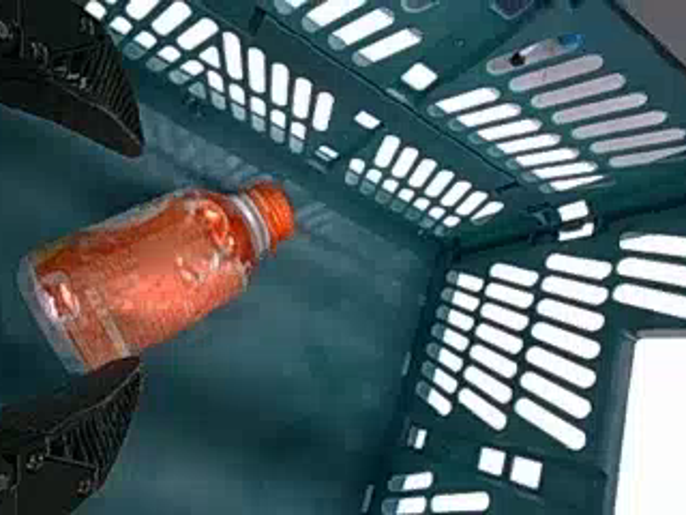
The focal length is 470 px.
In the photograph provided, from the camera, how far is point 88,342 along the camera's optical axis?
7.59 inches

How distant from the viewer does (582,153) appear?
0.729ft

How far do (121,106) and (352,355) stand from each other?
216 millimetres

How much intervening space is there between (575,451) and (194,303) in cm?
18.4

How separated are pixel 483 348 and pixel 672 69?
0.17m

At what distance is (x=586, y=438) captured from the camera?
205 mm

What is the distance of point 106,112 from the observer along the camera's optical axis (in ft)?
0.51

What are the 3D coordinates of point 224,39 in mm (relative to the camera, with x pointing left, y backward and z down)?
(58, -222, -106)

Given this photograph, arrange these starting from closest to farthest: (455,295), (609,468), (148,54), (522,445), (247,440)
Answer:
1. (609,468)
2. (522,445)
3. (148,54)
4. (247,440)
5. (455,295)

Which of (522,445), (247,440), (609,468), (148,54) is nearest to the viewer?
(609,468)

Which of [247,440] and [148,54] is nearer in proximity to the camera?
[148,54]

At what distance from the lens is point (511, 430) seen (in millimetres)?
239

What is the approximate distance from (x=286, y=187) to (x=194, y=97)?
0.267 feet

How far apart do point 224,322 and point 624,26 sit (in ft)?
0.78

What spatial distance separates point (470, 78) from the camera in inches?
7.86

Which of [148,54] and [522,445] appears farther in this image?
[148,54]

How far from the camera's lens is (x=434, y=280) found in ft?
1.17

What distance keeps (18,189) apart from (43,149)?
0.03 meters

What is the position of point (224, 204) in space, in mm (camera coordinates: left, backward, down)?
(59, -226, -26)

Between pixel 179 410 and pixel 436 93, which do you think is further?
pixel 179 410

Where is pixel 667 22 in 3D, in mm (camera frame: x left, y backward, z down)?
(-103, -151, -75)

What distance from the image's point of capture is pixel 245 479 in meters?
0.27

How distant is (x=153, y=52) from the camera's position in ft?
0.82
